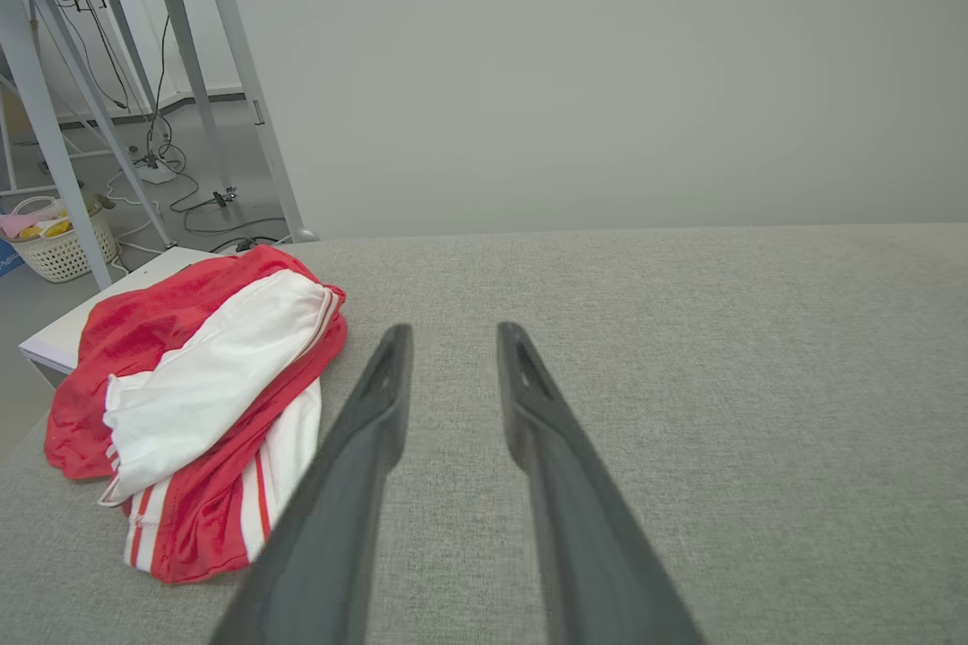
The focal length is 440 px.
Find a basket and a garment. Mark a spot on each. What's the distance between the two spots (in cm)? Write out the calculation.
Basket: pixel (53, 256), depth ≈ 114.1 cm
Garment: pixel (208, 500), depth ≈ 21.9 cm
Offset across the image ≈ 94.5 cm
Depth offset = 114.1 - 21.9 = 92.2 cm
Total distance = sqrt(offset across the image^2 + depth offset^2) = sqrt(94.5^2 + 92.2^2) = 132.0 cm
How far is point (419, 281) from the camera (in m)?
0.386
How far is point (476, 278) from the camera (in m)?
0.383
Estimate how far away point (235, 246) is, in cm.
118.4
